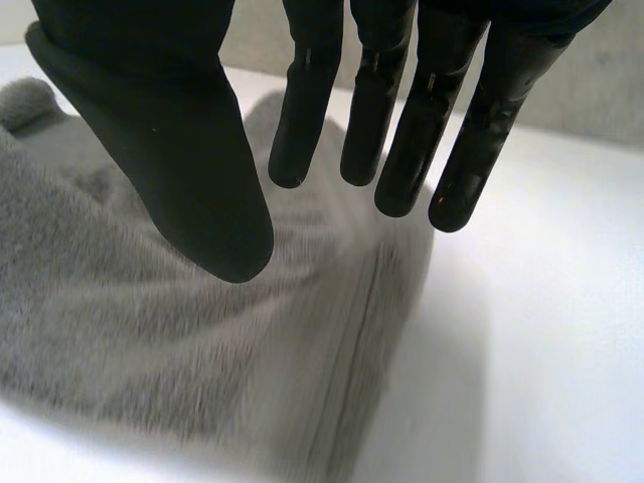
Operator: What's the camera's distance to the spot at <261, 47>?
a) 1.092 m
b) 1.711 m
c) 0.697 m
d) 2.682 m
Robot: c
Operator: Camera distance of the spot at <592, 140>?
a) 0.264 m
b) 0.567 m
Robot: b
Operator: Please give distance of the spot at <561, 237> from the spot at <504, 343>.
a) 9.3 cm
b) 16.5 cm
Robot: b
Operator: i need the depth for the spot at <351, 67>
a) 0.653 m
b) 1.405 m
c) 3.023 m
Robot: a
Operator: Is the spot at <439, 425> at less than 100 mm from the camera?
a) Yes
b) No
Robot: b
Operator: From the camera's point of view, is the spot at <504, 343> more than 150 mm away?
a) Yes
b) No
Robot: a
